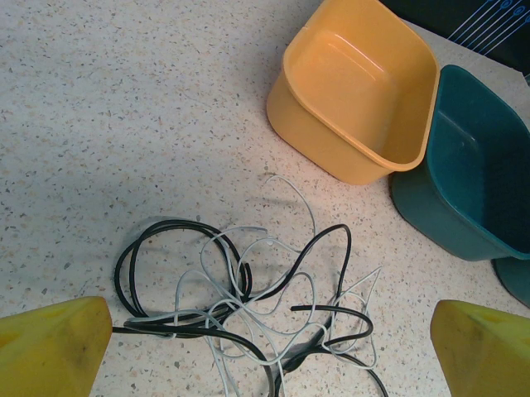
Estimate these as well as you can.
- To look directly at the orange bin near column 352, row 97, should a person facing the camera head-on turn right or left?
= left
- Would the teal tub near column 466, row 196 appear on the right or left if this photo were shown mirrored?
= left
